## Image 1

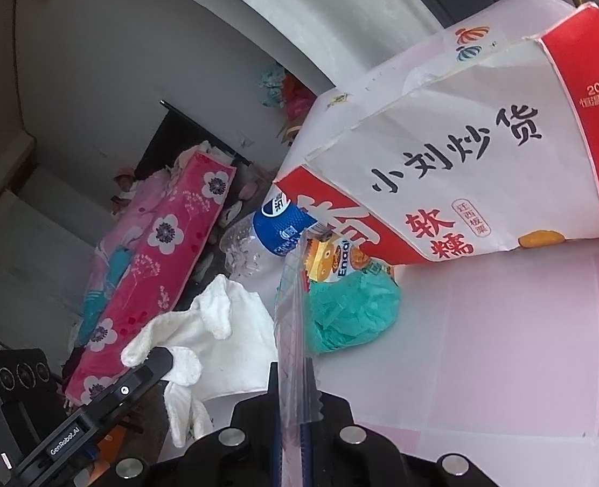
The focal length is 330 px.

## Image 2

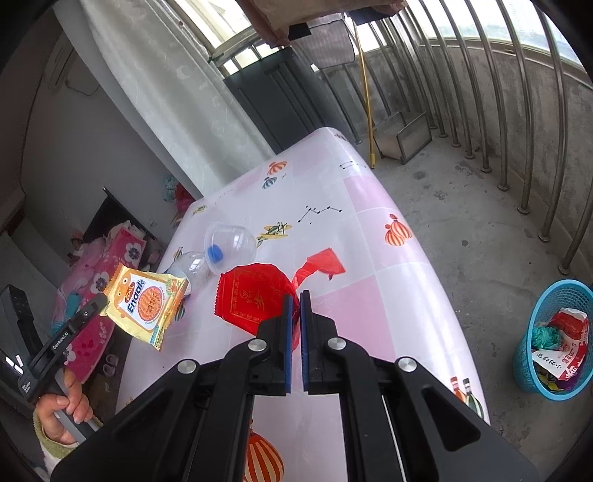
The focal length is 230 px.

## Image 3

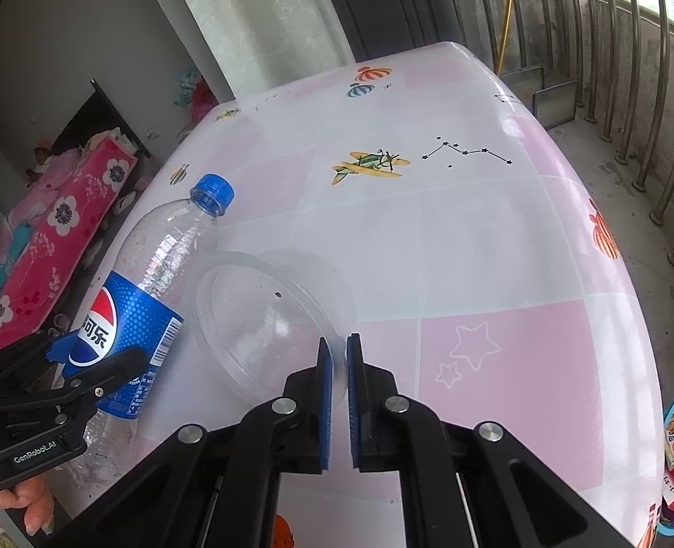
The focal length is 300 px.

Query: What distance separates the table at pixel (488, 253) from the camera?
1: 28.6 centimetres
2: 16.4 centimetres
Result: 2
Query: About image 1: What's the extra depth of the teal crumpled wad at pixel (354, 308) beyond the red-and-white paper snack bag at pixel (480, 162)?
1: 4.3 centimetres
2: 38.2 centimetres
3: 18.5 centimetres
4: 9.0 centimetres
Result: 4
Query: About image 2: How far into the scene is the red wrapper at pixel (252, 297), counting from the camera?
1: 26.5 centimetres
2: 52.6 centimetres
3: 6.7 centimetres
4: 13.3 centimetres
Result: 4
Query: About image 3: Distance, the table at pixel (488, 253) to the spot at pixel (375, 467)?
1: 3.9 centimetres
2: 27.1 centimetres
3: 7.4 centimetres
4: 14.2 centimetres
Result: 4
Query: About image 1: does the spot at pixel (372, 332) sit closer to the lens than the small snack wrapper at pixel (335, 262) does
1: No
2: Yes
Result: 2
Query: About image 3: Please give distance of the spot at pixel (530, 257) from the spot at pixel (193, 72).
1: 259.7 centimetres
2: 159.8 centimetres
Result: 2
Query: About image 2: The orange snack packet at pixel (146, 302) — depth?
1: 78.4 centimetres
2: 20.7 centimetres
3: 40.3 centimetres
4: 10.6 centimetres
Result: 2
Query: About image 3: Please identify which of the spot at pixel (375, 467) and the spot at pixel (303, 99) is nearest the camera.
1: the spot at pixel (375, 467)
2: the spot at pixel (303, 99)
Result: 1
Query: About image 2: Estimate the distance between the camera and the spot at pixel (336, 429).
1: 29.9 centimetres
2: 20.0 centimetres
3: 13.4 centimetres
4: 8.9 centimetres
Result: 3
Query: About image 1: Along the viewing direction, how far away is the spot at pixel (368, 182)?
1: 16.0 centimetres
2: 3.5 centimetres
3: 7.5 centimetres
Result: 1
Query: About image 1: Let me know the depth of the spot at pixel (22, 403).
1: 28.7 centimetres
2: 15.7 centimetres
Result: 2
